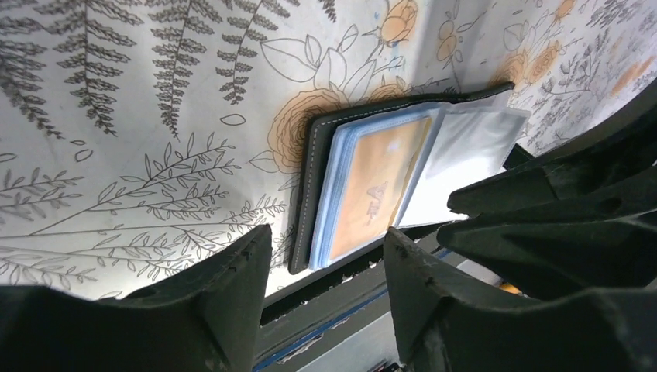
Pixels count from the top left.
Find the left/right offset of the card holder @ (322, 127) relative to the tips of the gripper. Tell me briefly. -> Best guess: 0.1 centimetres to the left.
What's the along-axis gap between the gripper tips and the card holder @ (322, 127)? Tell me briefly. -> 2.6 centimetres in the pointing direction.
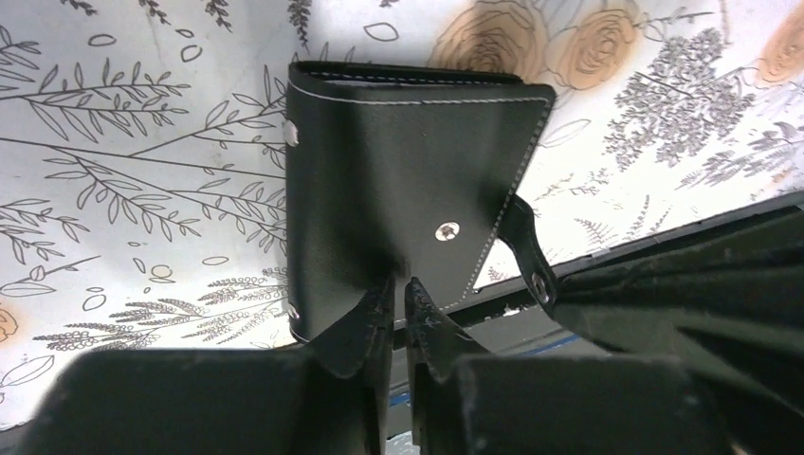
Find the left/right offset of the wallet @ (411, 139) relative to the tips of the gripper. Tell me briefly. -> Best guess: 0.4 centimetres to the right.
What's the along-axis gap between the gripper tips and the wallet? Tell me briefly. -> 0.8 centimetres in the pointing direction.
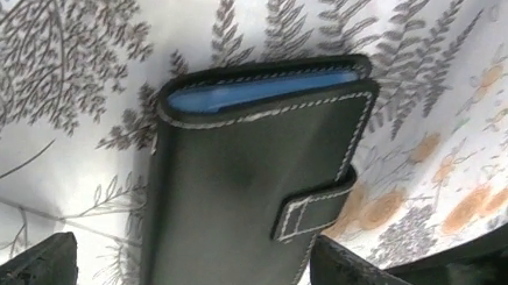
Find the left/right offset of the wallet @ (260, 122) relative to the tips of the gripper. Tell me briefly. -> Best guess: 2.0 centimetres to the right.
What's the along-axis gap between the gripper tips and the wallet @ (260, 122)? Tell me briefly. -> 1.8 centimetres in the pointing direction.
